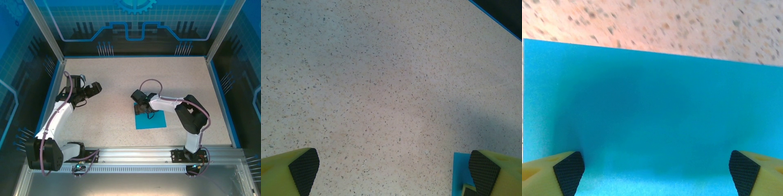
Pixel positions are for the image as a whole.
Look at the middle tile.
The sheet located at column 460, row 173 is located 0.308 m from the end effector's fingertips.
